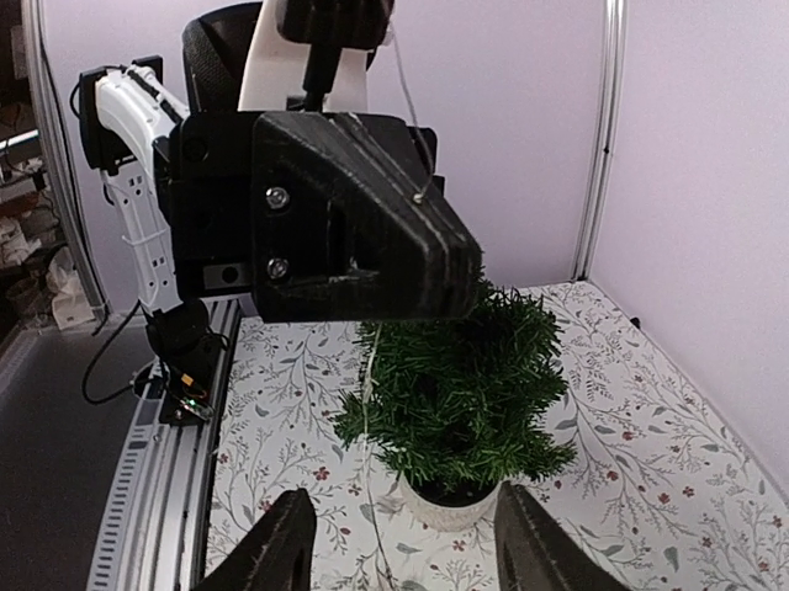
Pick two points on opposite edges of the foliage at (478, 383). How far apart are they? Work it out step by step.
Physical span ~ 13.8 cm
Edge pixels: (373, 396), (560, 373)
Apparent span = sqrt((560 - 373)**2 + (396 - 373)**2) = 188 px
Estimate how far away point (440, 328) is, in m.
0.283
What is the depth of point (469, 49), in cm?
62.0
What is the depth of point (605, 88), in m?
0.669
